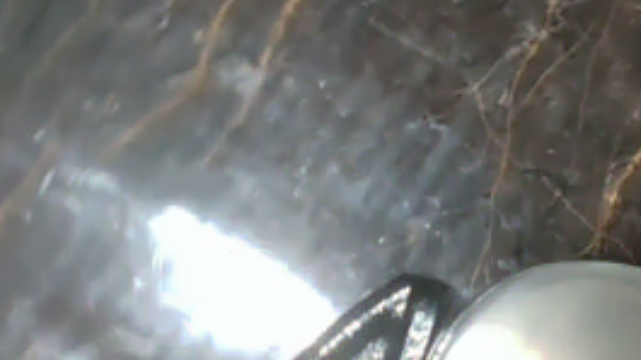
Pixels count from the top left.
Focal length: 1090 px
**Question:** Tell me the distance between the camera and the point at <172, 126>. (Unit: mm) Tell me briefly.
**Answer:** Around 295 mm.

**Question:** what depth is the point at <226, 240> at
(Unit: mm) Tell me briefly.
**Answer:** About 291 mm from the camera.

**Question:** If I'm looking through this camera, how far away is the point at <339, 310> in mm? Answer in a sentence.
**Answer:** It's 286 mm away.

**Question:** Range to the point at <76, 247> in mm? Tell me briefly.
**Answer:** Roughly 293 mm from the viewpoint.

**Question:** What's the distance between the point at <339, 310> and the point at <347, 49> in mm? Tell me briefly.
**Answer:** Straight line: 70 mm.

